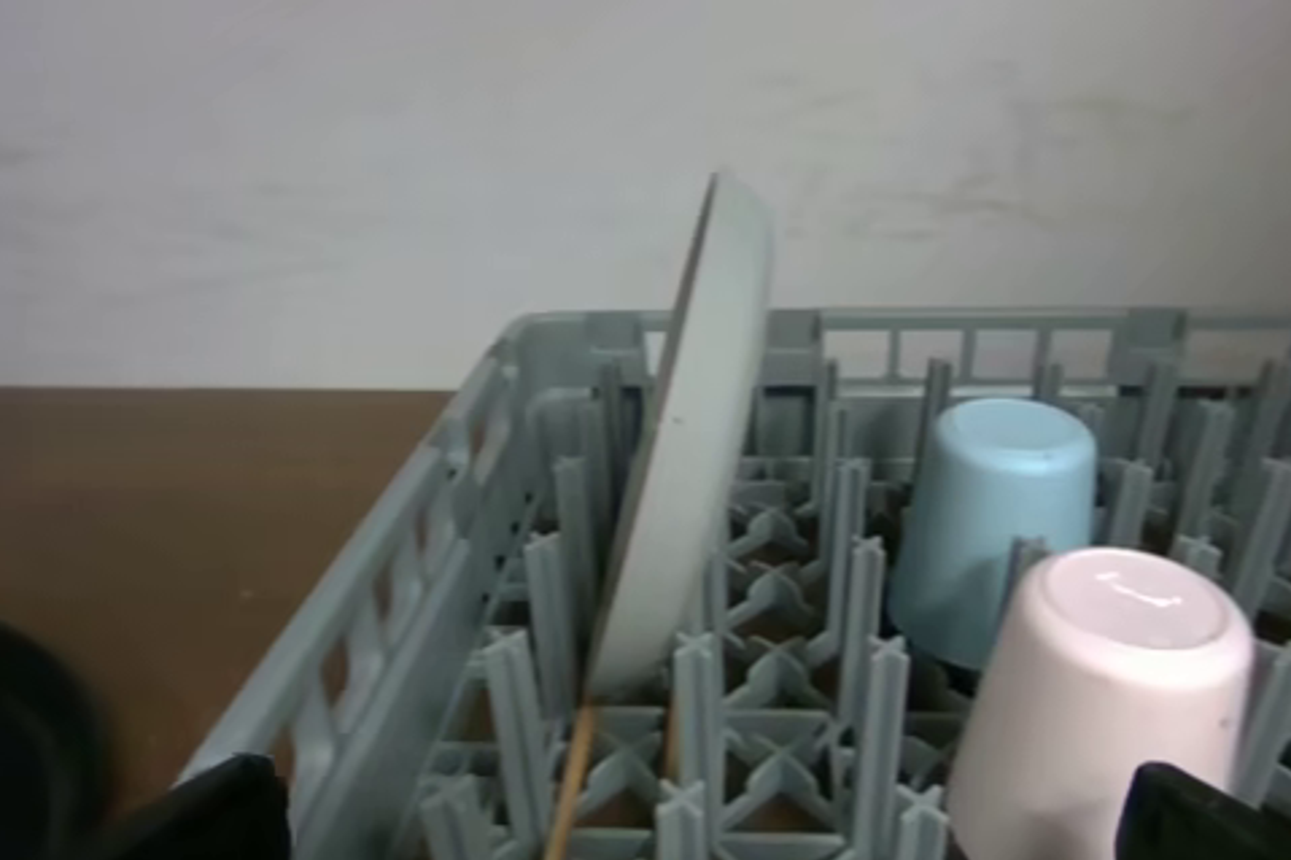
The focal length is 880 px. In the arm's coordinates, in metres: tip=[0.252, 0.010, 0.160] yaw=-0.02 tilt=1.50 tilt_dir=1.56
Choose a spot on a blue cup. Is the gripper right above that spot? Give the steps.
Blue cup: at (1009, 467)
Where the gripper would land: below the picture
Offset right in the picture ≈ 0.102 m
Offset up in the picture ≈ 0.197 m
Picture right, in the arm's axes = (cos(yaw), sin(yaw)) = (cos(-0.02), sin(-0.02)) = (1.000, -0.020)
Picture up, in the arm's axes = (-sin(yaw), cos(yaw)) = (0.020, 1.000)
Move = offset right · picture right + offset up · picture up = 0.102 · (1.000, -0.020) + 0.197 · (0.020, 1.000) = (0.106, 0.195) m
New position = tip + move = (0.252, 0.010) + (0.106, 0.195) = (0.358, 0.205) m
Distance to move = √(0.106² + 0.195²) = 0.222 m
Lined up (within 0.02 m)? 0.222 ≥ 0.02, so no
